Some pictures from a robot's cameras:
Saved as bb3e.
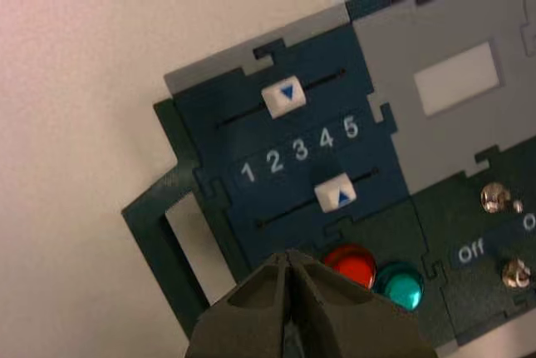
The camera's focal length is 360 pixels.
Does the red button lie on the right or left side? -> Right.
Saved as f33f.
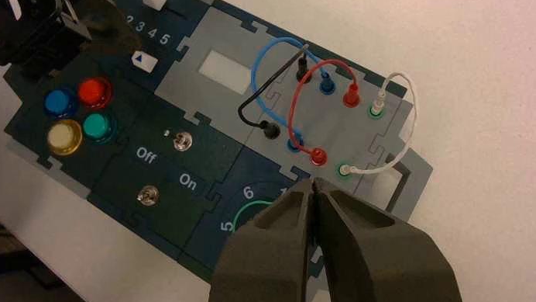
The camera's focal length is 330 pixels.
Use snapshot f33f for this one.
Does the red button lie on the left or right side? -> Left.
